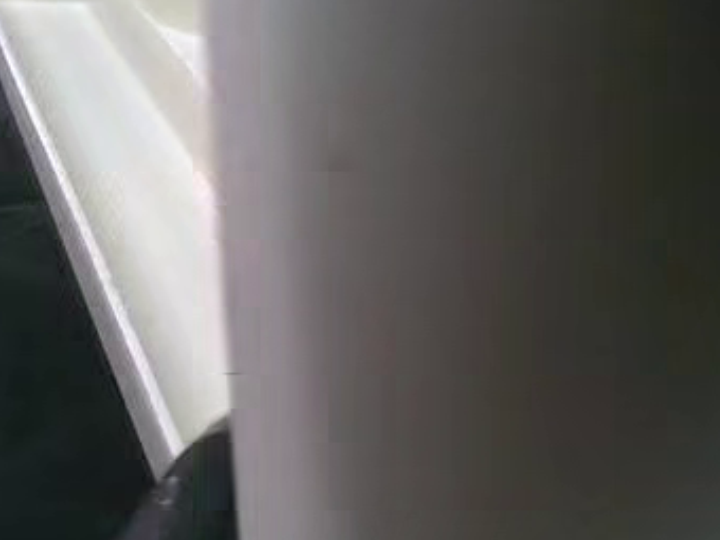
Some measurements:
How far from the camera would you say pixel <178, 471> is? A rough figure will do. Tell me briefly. Around 73 millimetres.
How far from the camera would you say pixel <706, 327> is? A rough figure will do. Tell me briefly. Around 46 millimetres.
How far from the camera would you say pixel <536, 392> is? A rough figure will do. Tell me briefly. Around 48 millimetres.
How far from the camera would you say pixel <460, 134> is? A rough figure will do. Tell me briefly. Around 45 millimetres.
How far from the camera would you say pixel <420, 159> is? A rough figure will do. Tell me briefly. Around 46 millimetres.
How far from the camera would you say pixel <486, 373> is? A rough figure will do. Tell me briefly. Around 49 millimetres.
